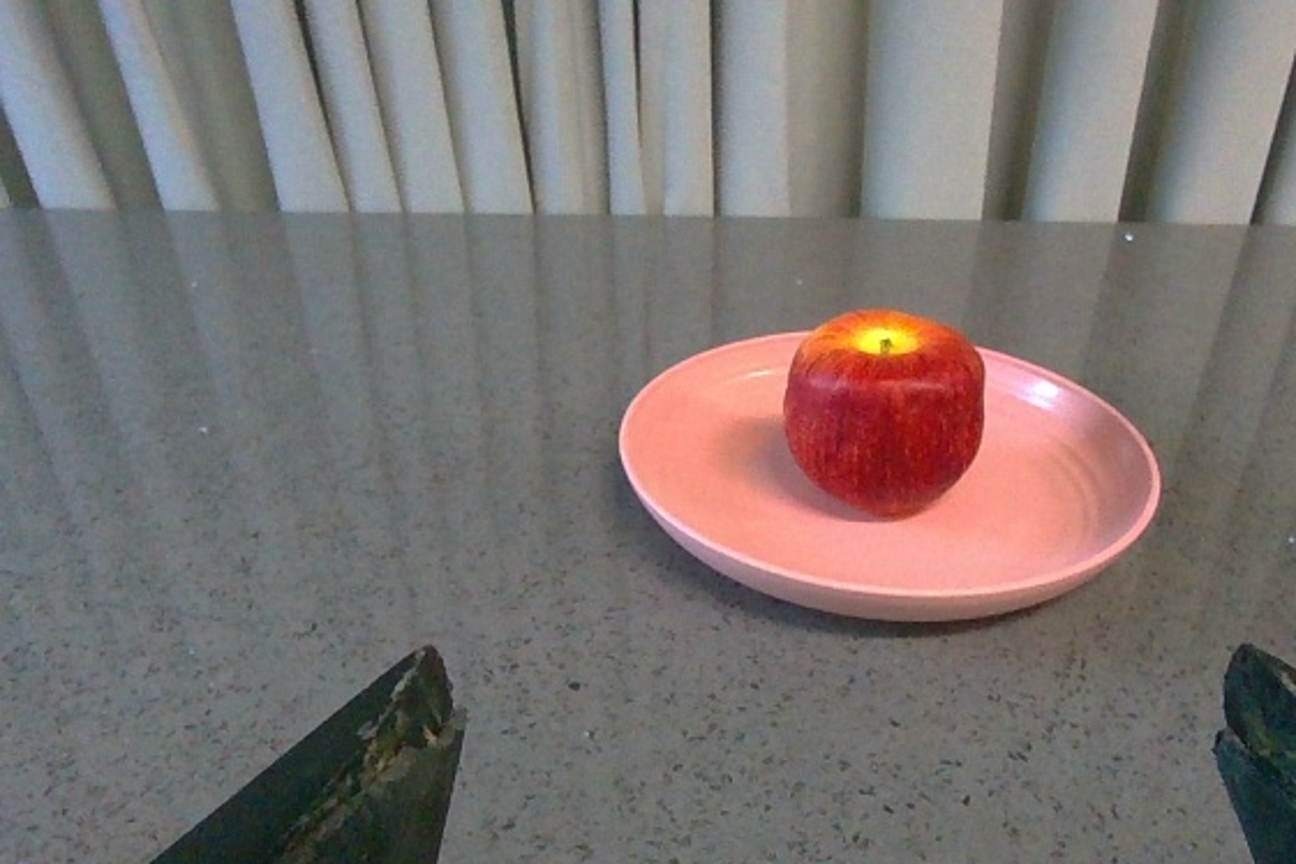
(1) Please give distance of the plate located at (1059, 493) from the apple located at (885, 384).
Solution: 9.3 centimeters
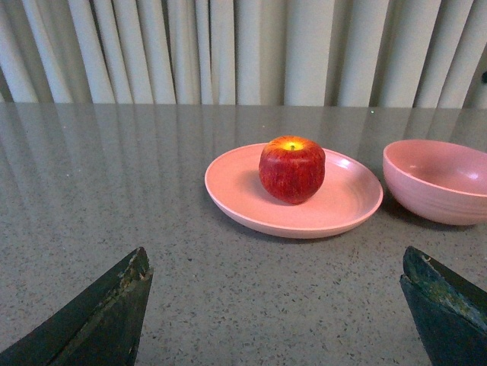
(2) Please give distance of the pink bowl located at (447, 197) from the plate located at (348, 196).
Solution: 10.1 centimeters
